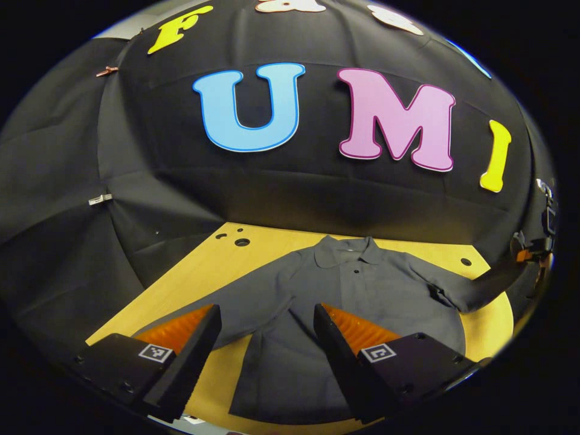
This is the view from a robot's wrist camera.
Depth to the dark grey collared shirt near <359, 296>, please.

39.7 centimeters

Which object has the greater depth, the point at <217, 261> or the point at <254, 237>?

the point at <254, 237>

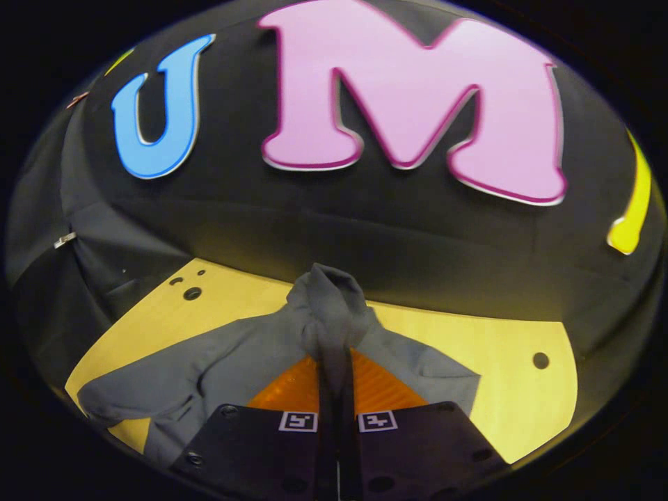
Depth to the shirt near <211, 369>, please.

29.5 centimeters

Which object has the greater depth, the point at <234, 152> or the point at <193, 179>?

the point at <193, 179>

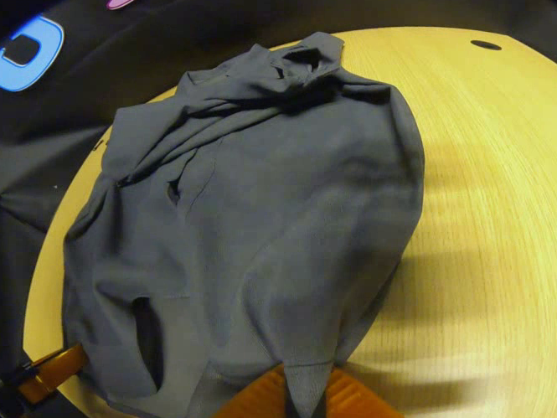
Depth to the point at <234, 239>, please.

18.6 centimeters

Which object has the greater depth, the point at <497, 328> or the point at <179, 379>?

the point at <179, 379>

